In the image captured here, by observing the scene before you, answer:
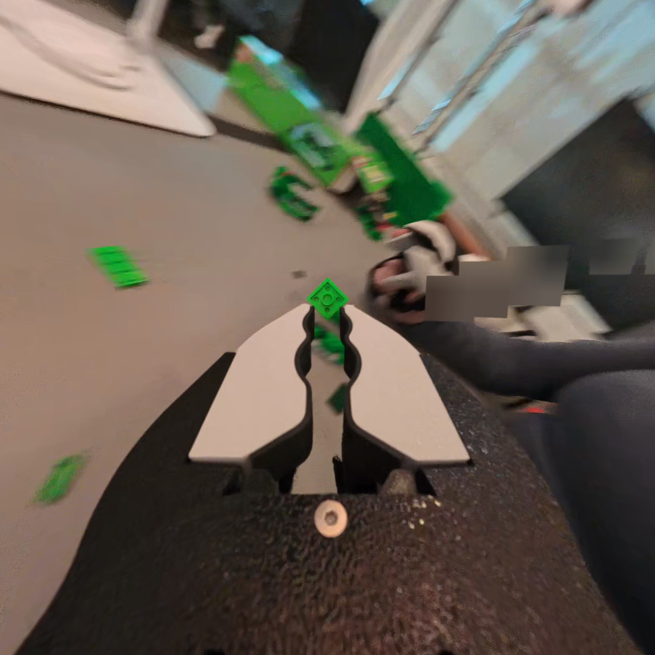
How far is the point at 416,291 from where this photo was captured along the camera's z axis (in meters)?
0.30

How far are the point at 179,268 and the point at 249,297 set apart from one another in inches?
2.32

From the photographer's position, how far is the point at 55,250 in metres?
0.17

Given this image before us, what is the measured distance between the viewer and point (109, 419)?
138 millimetres

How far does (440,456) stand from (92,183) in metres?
0.29

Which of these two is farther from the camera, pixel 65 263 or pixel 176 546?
pixel 65 263

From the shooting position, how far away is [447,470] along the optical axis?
0.201ft

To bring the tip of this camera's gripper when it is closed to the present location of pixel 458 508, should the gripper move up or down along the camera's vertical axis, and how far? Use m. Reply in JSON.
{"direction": "down", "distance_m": 0.045}

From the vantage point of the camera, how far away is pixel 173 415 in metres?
0.07

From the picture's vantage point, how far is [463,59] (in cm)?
331.8

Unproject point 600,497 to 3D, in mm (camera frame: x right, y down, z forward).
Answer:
(238, 149, 240)

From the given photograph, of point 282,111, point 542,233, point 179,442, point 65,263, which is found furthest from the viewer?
point 542,233

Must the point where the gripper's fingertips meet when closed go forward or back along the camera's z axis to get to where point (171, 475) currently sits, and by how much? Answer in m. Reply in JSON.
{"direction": "back", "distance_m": 0.084}

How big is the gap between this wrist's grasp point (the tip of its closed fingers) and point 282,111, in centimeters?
51.6

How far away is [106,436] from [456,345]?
411 mm

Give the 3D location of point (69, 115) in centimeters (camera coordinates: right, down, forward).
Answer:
(-21.7, -17.8, 23.1)

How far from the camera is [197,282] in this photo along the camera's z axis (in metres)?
0.22

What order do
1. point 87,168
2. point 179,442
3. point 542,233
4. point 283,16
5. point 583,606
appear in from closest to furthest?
point 583,606 < point 179,442 < point 87,168 < point 542,233 < point 283,16

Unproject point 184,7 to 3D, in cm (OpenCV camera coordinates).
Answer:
(-125.2, -280.4, 240.9)

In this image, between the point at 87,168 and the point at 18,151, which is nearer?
the point at 18,151

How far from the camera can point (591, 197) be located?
2.19m

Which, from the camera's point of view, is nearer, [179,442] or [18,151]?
[179,442]

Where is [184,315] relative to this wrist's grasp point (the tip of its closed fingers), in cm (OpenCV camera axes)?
(-10.2, 0.1, 5.2)

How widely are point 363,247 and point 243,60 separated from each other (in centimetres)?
37.7

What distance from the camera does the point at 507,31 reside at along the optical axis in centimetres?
307.3

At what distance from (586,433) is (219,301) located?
38.2 cm

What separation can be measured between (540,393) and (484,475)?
1.524ft
